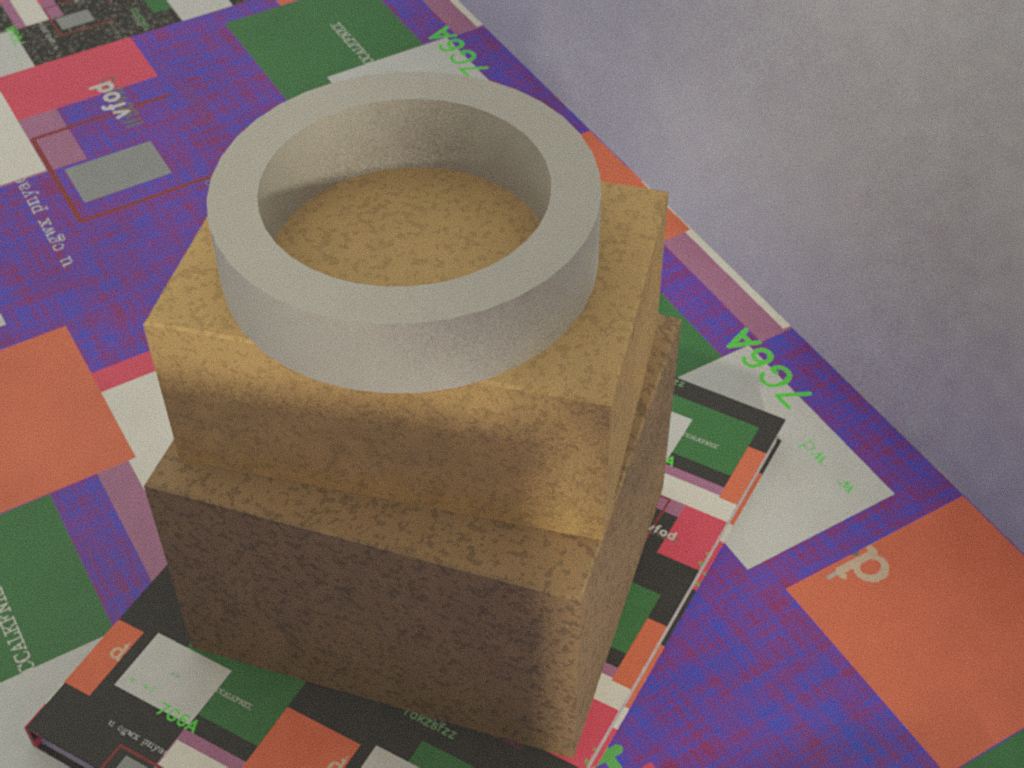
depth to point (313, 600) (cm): 43.1
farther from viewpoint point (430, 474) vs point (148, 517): point (148, 517)
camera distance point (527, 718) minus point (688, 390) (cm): -11.4
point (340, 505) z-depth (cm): 40.9
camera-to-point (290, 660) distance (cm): 46.1
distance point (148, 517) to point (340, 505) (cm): 14.8
